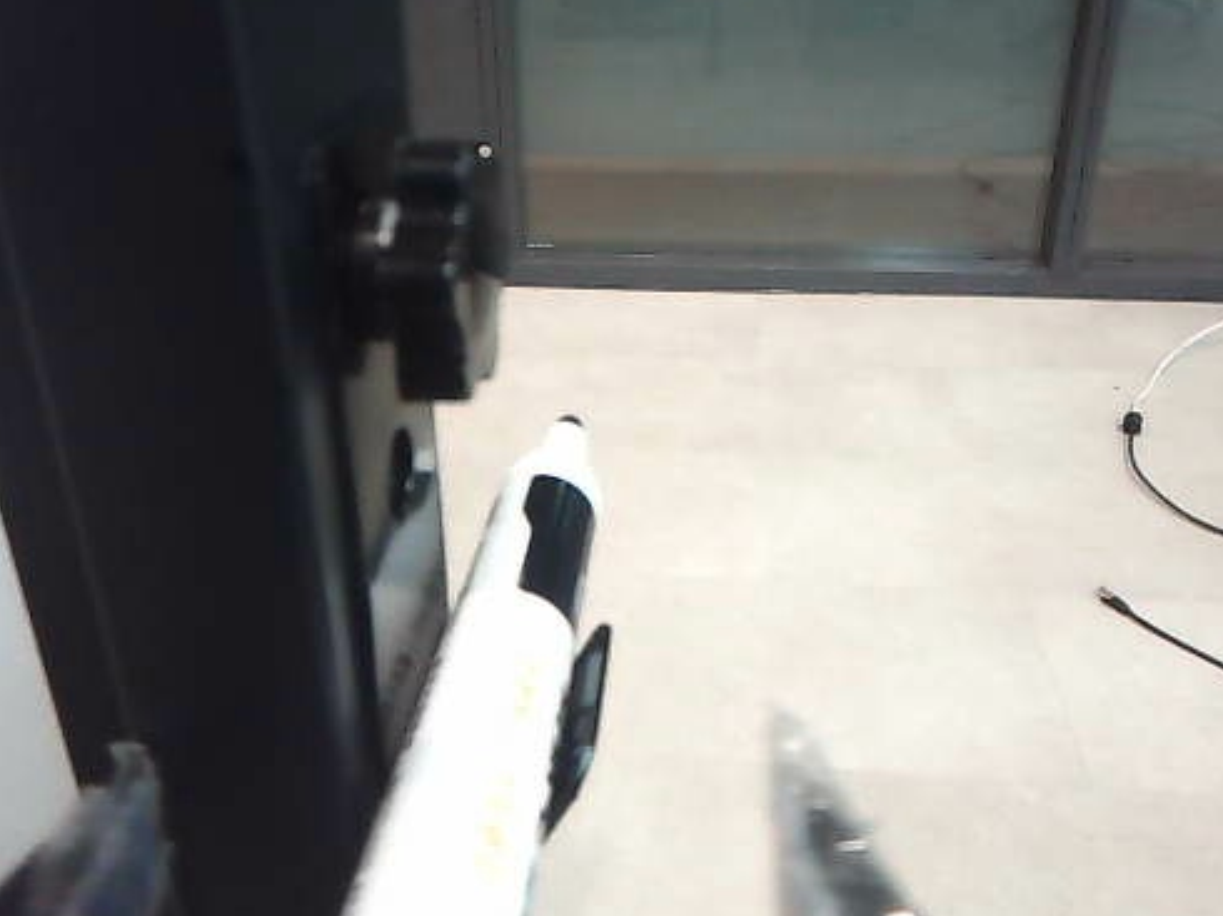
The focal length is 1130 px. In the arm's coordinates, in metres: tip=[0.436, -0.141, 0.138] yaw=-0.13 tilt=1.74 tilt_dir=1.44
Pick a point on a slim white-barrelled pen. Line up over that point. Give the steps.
Slim white-barrelled pen: pixel (490, 710)
Going straight down, the gripper lands at: (464, 818)
Offset right in the image ≈ 0.001 m
Offset up in the image ≈ 0.013 m
Image right, in the arm's axes = (cos(yaw), sin(yaw)) = (cos(-0.13), sin(-0.13)) = (0.992, -0.130)
Image up, in the arm's axes = (-sin(yaw), cos(yaw)) = (0.130, 0.992)
Move = offset right × image right + offset up × image up = 0.001 × (0.992, -0.130) + 0.013 × (0.130, 0.992) = (0.003, 0.013) m
New position = tip + move = (0.436, -0.141) + (0.003, 0.013) = (0.439, -0.128) m
Distance to move = √(0.003² + 0.013²) = 0.013 m
Lined up to begin with (within 0.02 m)? 0.013 < 0.02, so yes
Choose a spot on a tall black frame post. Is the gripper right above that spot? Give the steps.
Tall black frame post: pixel (128, 295)
Going straight down, the gripper lands at: (464, 818)
Offset right in the image ≈ -0.021 m
Offset up in the image ≈ 0.000 m
Image right, in the arm's axes = (cos(yaw), sin(yaw)) = (cos(-0.13), sin(-0.13)) = (0.992, -0.130)
Image up, in the arm's axes = (-sin(yaw), cos(yaw)) = (0.130, 0.992)
Move = offset right × image right + offset up × image up = -0.021 × (0.992, -0.130) + 0.000 × (0.130, 0.992) = (-0.021, 0.003) m
New position = tip + move = (0.436, -0.141) + (-0.021, 0.003) = (0.415, -0.138) m
Distance to move = √((-0.021)² + 0.003²) = 0.021 m
Lined up (within 0.02 m)? 0.021 ≥ 0.02, so no
